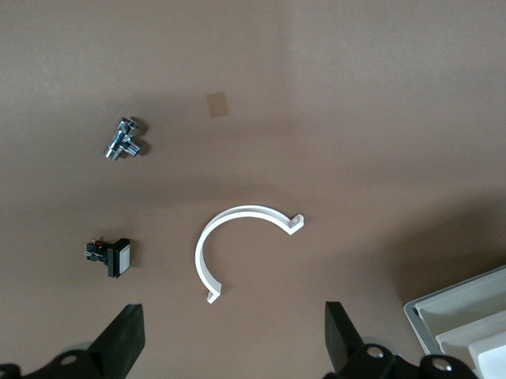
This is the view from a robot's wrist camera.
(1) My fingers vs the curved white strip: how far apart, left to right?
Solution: Right: 5.7 cm
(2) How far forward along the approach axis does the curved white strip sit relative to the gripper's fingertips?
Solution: ~27.1 cm
